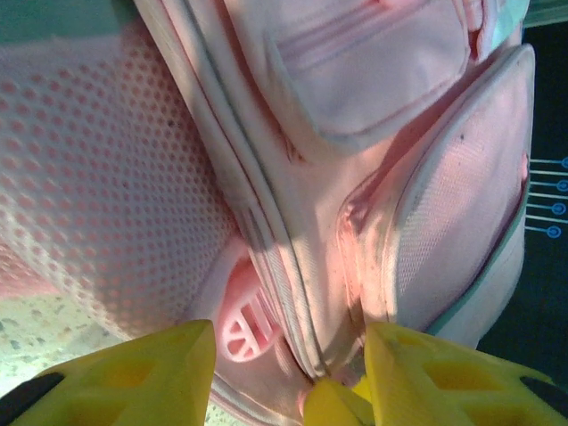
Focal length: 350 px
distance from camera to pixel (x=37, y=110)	7 centimeters.
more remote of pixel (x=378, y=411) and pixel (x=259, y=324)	Pixel (x=259, y=324).
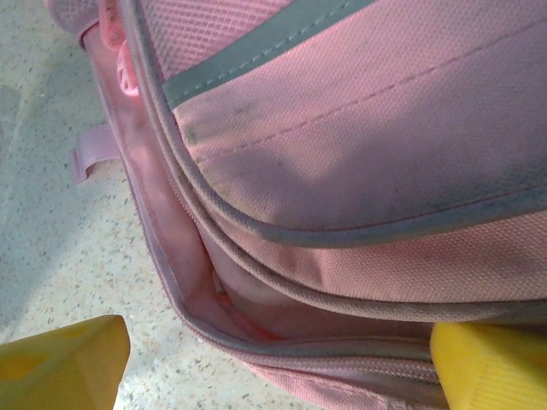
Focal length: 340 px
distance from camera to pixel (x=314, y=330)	12 centimeters.
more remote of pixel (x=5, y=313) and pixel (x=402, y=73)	Pixel (x=5, y=313).
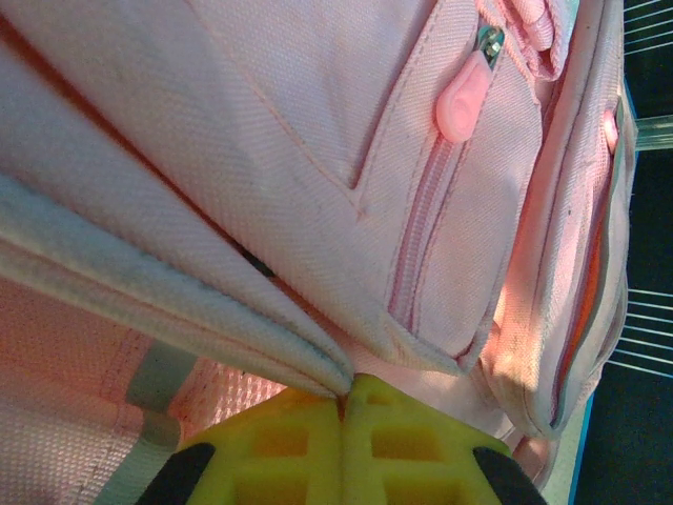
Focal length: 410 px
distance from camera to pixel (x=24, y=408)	7 centimeters.
